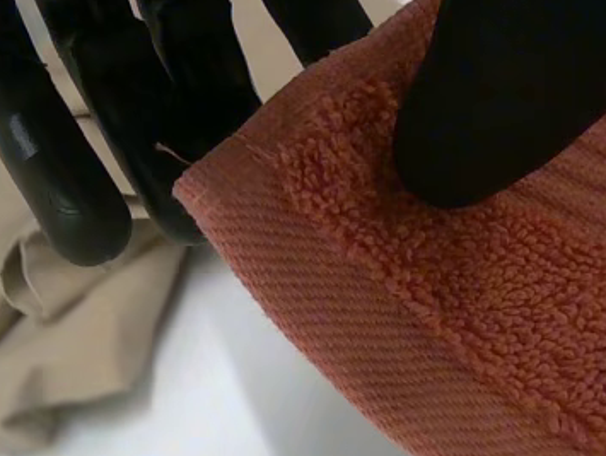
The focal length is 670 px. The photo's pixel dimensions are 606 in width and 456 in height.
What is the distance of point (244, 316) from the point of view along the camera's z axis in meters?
0.291

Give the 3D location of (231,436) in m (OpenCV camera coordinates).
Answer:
(-0.027, 0.078, 0.247)

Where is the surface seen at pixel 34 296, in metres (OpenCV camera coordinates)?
(-0.124, 0.032, 0.303)

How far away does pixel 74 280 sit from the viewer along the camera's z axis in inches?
11.96

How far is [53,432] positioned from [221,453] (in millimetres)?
128

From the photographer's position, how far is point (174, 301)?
338 millimetres

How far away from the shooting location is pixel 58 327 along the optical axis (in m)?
0.297

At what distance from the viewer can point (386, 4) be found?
0.322m

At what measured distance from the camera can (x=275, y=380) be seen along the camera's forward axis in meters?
0.251

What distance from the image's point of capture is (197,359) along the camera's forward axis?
11.56 inches

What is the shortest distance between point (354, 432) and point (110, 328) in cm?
12.9

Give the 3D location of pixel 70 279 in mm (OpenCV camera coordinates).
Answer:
(-108, 24, 303)

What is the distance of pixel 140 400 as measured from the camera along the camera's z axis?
0.300m

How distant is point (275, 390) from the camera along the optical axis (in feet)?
0.811
